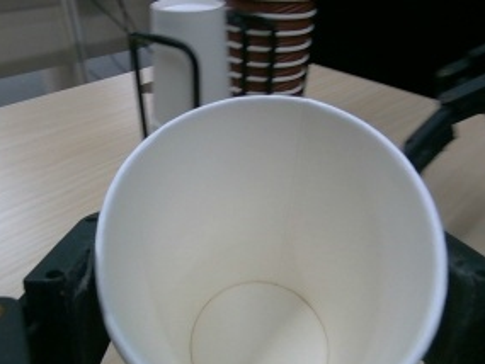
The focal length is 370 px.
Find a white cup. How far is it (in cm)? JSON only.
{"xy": [271, 252], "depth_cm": 13.8}
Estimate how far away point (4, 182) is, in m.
0.35
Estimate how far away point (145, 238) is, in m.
0.09
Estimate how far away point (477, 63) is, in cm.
22.2
